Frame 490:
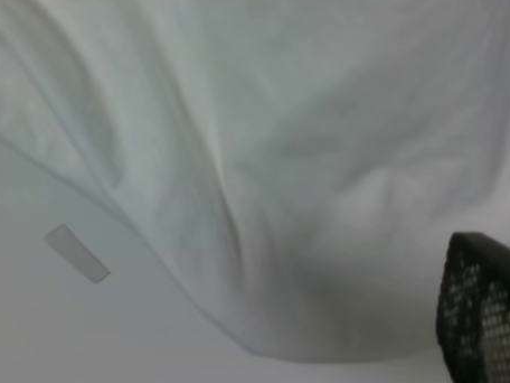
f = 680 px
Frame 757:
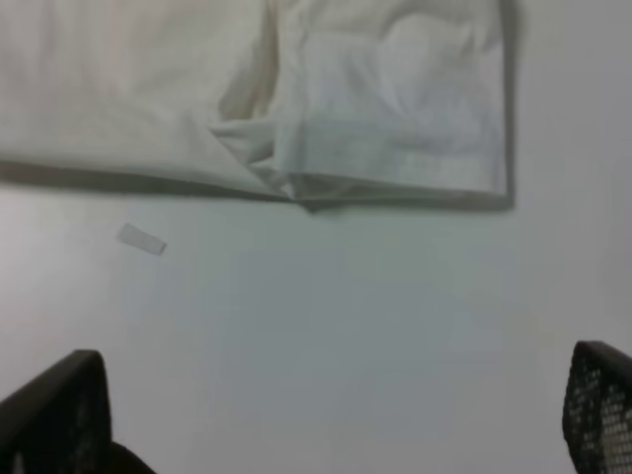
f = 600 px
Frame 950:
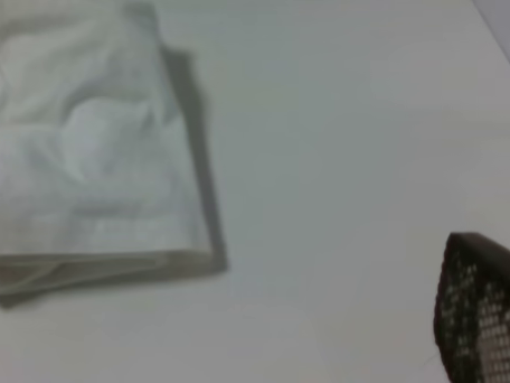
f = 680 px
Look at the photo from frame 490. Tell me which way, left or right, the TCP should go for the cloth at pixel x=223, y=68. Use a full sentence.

With respect to the fingers, the cloth at pixel x=223, y=68 is located on the right.

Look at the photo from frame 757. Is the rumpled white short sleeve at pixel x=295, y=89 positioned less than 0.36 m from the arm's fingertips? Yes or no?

Yes

